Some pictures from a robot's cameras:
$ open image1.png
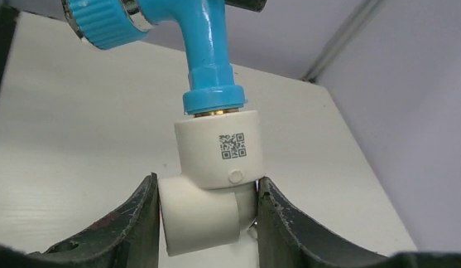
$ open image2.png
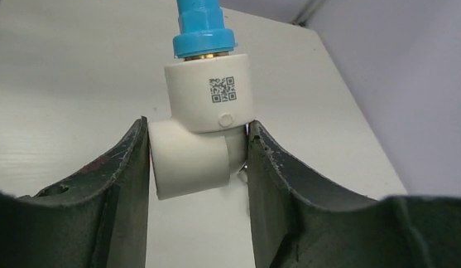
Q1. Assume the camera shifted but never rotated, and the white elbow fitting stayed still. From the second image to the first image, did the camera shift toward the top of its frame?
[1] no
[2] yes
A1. [2]

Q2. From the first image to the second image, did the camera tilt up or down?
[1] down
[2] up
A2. [1]

